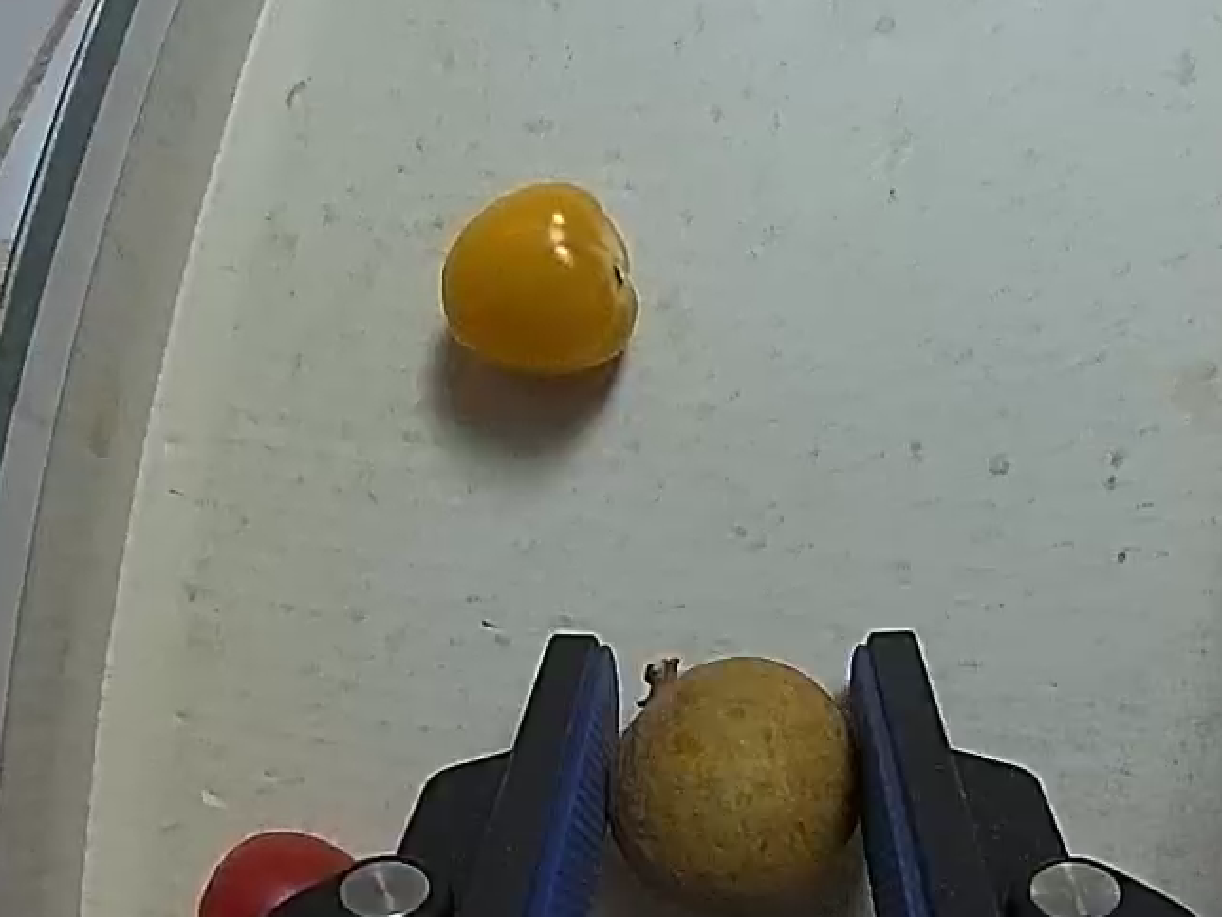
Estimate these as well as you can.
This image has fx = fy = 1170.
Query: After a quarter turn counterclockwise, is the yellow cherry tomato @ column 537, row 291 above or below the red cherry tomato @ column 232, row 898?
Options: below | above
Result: above
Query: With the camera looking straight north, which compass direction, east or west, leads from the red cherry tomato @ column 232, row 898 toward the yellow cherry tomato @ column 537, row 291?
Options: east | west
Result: east
